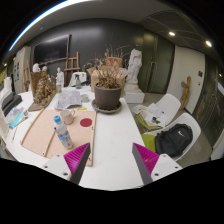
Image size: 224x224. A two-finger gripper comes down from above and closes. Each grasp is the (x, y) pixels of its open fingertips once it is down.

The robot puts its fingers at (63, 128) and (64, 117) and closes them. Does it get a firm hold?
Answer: No

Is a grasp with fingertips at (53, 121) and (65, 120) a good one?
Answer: Yes

